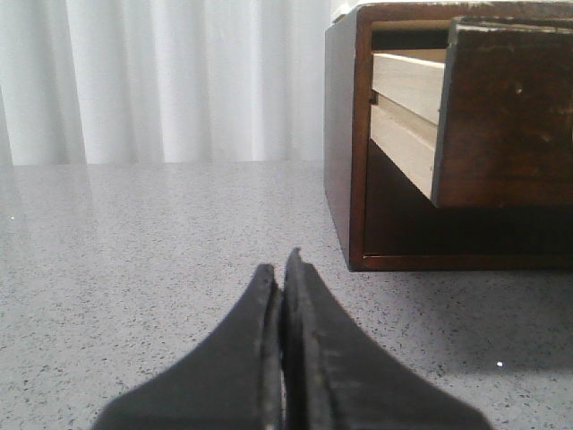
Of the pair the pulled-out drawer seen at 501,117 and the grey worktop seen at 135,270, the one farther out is the grey worktop.
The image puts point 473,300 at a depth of 32.6cm.
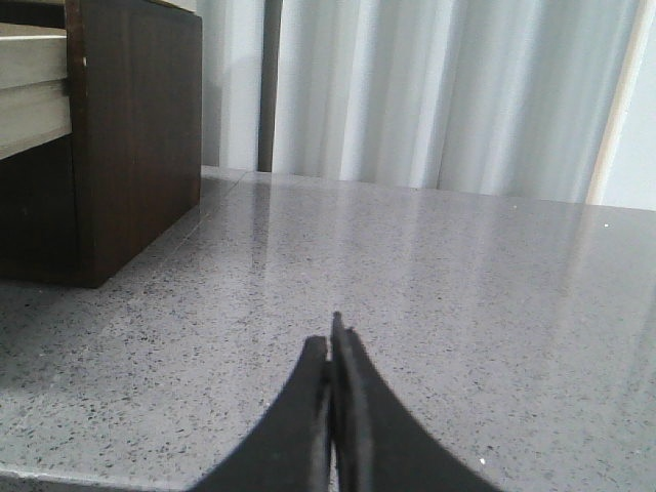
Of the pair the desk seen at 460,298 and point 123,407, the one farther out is the desk seen at 460,298.
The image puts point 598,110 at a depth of 75.1cm.
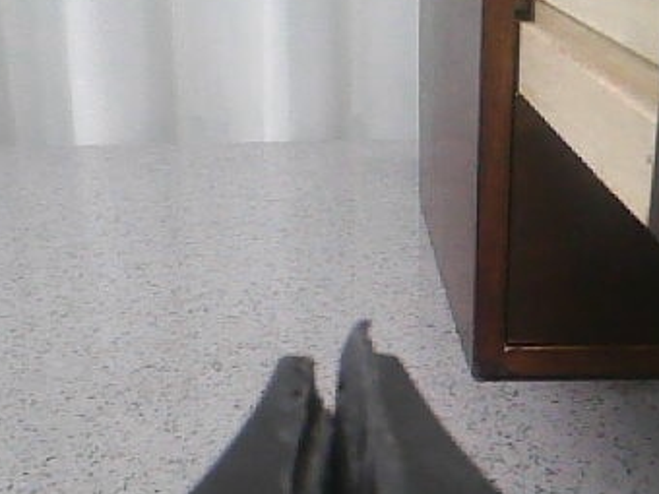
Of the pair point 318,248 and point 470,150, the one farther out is point 318,248.
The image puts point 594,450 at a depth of 32.7cm.
